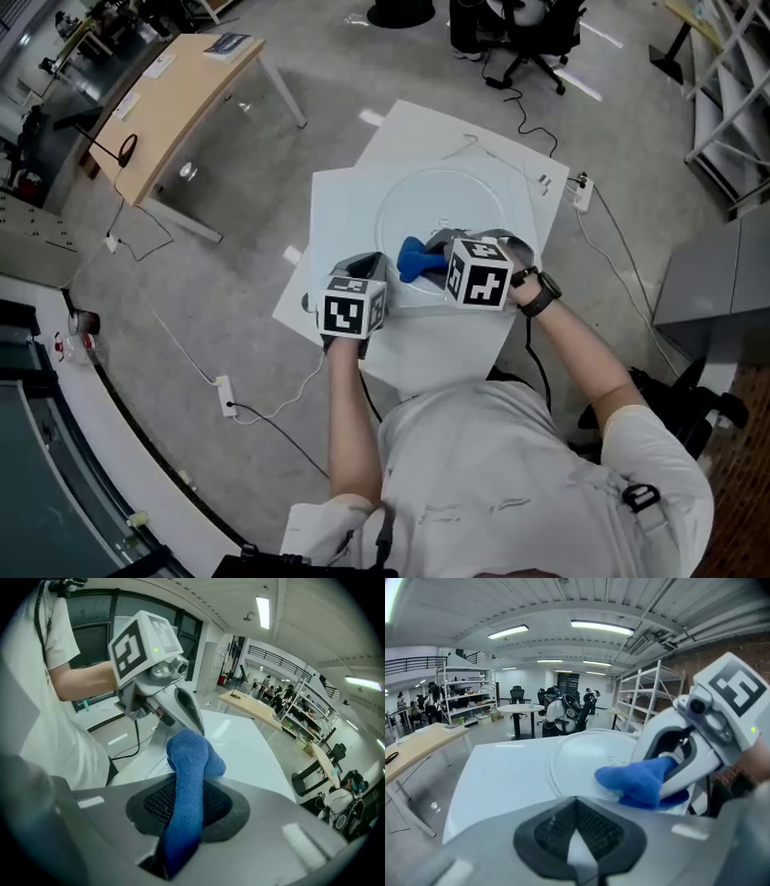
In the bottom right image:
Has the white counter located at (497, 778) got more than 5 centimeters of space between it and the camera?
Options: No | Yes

Yes

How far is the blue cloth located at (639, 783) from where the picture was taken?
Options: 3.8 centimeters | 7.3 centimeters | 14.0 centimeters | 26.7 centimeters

7.3 centimeters

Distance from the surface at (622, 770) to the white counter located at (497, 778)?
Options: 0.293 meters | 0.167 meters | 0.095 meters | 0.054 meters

0.167 meters

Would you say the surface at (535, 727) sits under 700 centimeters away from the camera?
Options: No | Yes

Yes

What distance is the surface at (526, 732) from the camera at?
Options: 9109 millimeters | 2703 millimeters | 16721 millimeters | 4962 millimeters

2703 millimeters

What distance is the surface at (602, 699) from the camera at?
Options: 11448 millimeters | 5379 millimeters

5379 millimeters

